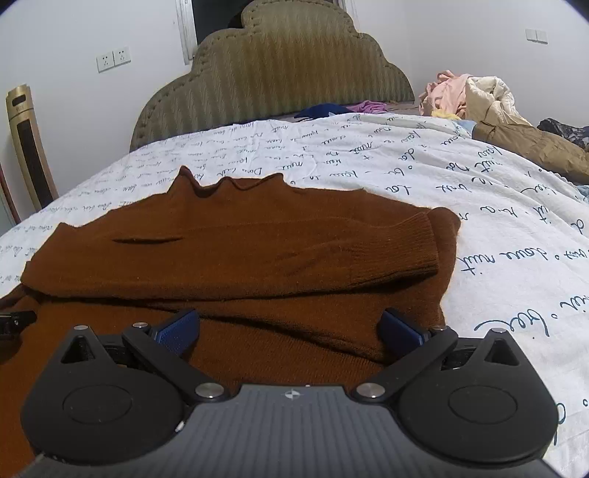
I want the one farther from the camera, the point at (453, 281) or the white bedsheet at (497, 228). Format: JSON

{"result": "white bedsheet at (497, 228)"}

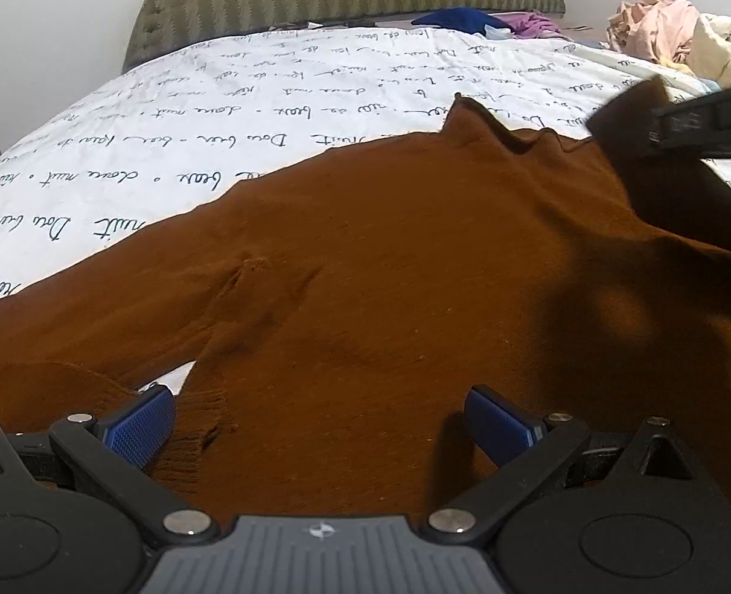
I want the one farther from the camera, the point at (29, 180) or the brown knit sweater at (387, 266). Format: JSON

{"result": "point at (29, 180)"}

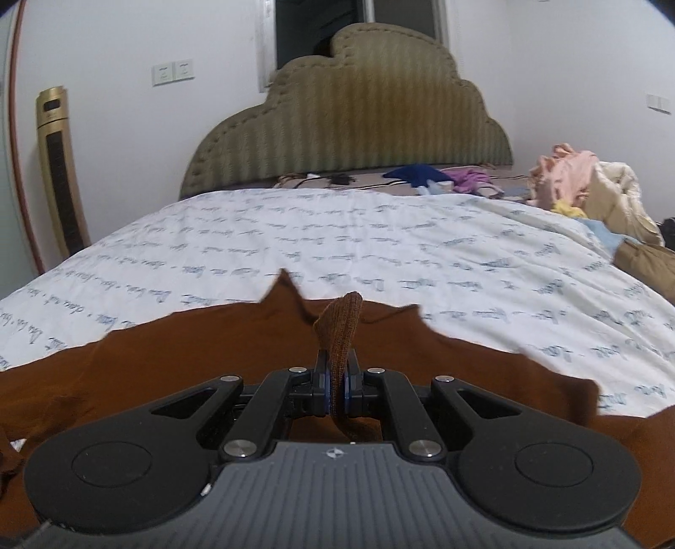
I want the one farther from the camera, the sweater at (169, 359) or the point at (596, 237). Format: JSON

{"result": "point at (596, 237)"}

